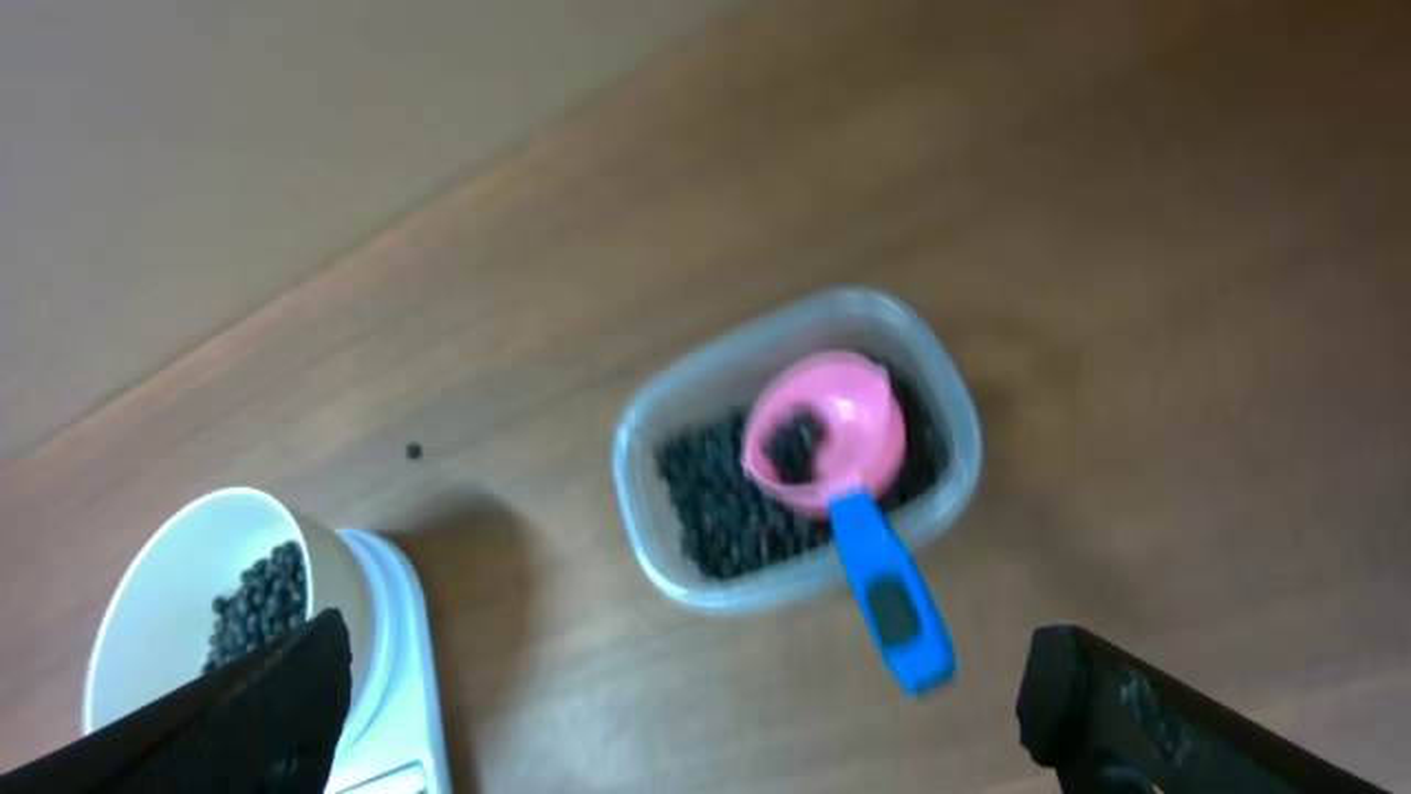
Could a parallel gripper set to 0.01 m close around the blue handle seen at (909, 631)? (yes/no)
no

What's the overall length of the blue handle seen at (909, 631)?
0.079 m

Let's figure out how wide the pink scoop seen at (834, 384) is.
0.078 m

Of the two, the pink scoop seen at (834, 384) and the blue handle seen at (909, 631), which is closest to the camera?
the blue handle

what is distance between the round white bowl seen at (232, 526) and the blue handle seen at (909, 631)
0.398 m

